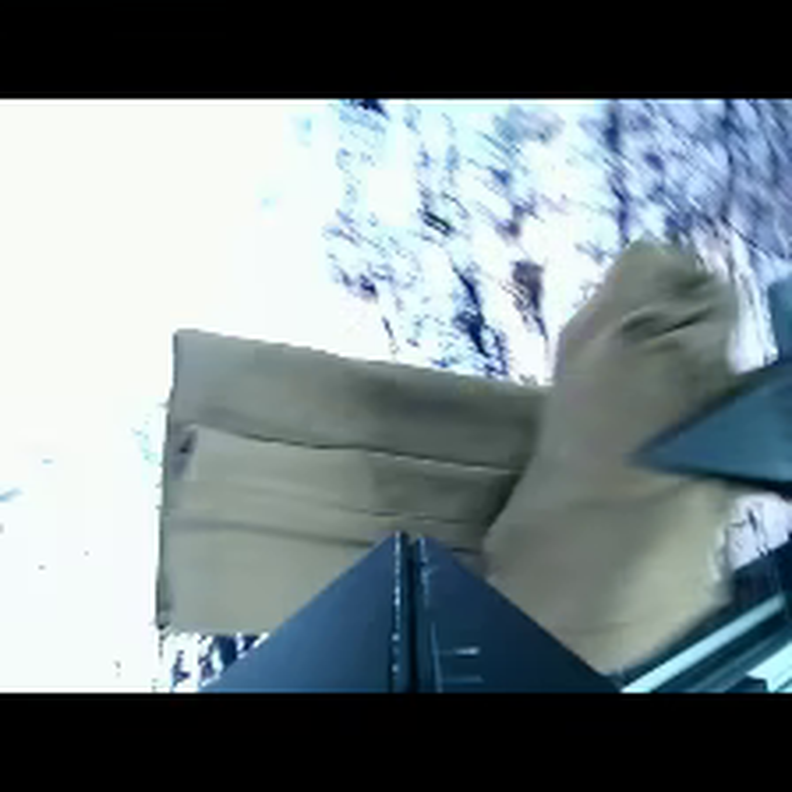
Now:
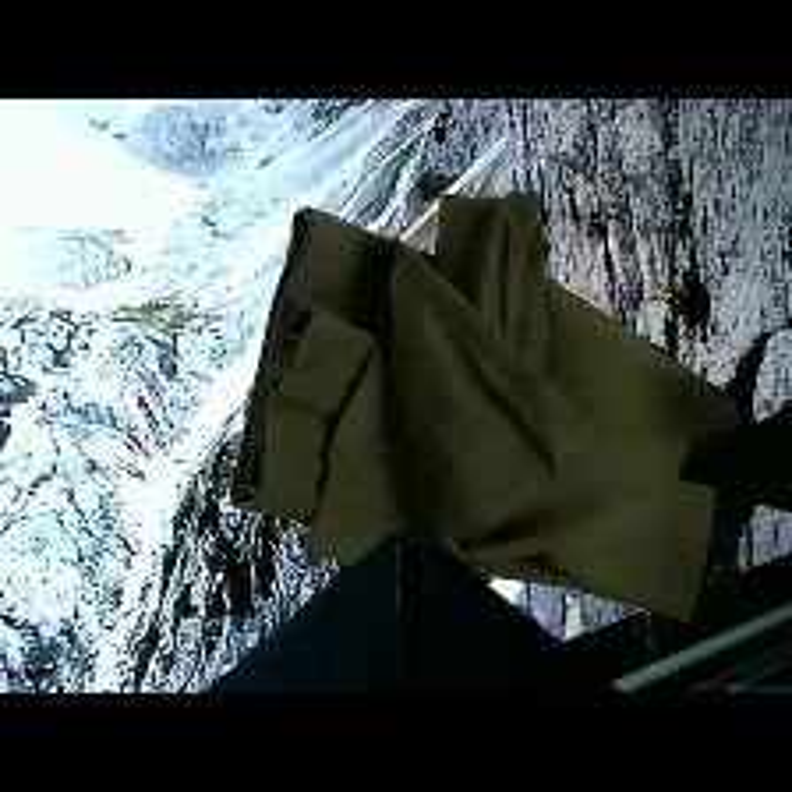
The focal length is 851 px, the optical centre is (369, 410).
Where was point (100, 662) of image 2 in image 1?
out of view
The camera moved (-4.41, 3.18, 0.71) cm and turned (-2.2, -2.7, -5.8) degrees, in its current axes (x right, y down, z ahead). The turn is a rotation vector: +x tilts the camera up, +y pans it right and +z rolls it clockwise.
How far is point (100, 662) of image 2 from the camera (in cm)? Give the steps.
In image 1: out of view, so can't triangulate
Depth ≈ 38.0 cm
